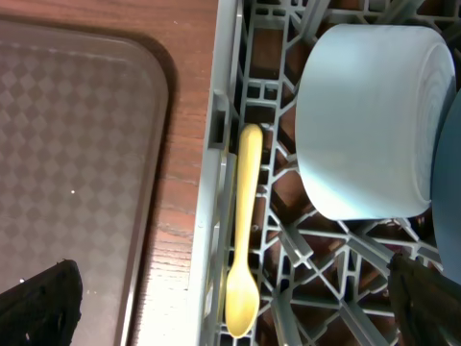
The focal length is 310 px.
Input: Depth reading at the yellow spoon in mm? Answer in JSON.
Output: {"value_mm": 237}
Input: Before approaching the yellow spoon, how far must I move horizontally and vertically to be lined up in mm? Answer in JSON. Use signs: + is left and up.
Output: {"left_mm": -9, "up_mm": -112}
